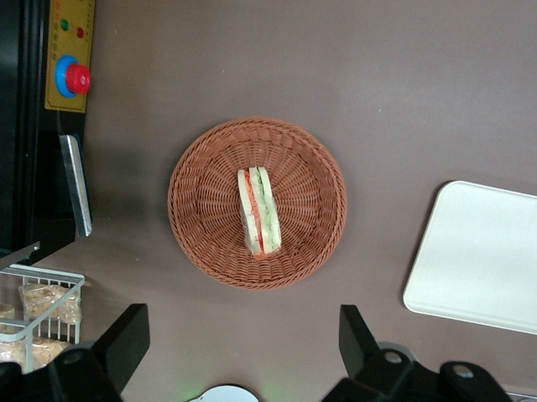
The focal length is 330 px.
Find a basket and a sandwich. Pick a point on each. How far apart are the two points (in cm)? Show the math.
Basket: pixel (193, 208), depth ≈ 57.3 cm
Sandwich: pixel (259, 210), depth ≈ 50.1 cm
Gap in the image plane ≈ 11.9 cm
Depth gap = 57.3 - 50.1 = 7.2 cm
Total distance = √(gap in the image plane² + depth gap²) = √(11.9² + 7.2²) = 13.9 cm
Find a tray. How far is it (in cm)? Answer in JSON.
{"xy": [477, 255], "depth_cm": 59.9}
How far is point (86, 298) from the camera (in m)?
0.64
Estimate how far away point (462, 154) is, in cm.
55.5
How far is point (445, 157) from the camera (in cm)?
55.7
